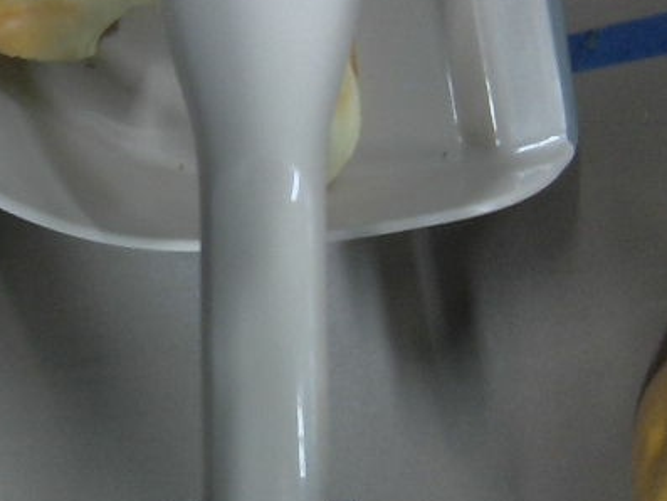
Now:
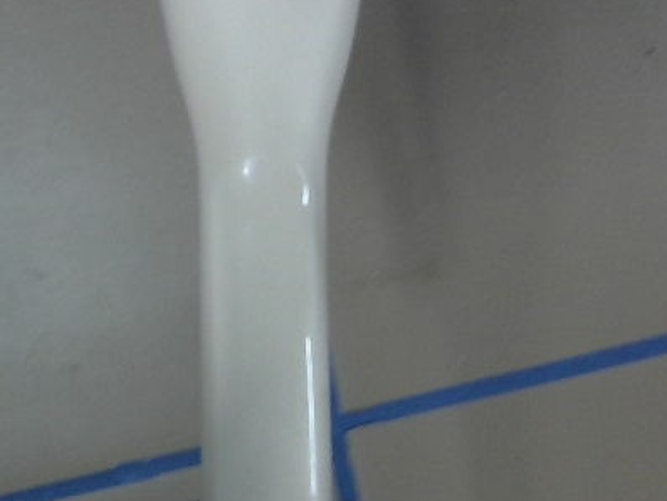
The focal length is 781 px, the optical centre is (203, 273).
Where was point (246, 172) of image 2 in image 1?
moved
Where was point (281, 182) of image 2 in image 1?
moved
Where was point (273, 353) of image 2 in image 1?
moved
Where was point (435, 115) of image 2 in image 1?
out of view
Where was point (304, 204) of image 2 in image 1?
moved
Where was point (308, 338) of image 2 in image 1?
moved
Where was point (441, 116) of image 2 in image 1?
out of view
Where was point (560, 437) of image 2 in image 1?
out of view
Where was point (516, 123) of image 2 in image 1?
out of view
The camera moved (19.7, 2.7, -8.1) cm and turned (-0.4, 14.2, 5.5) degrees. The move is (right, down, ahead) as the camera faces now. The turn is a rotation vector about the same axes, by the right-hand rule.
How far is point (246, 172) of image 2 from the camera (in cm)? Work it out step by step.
Match in image 1: it moved, so can't triangulate
Depth ≈ 12.7 cm
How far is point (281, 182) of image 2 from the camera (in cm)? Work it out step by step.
Match in image 1: it moved, so can't triangulate
Depth ≈ 12.7 cm
